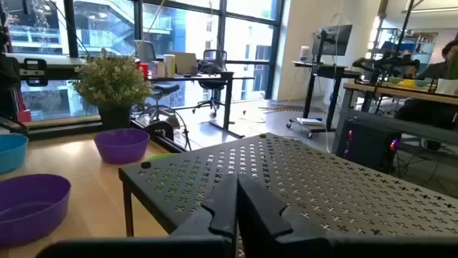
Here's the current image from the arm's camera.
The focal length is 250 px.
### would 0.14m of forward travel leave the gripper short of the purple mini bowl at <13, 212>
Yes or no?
Yes

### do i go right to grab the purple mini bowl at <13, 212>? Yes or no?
No

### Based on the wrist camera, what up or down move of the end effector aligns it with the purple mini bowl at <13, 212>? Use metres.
Down 0.171m

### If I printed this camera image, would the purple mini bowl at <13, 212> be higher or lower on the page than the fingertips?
Lower

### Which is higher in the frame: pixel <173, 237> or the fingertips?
The fingertips

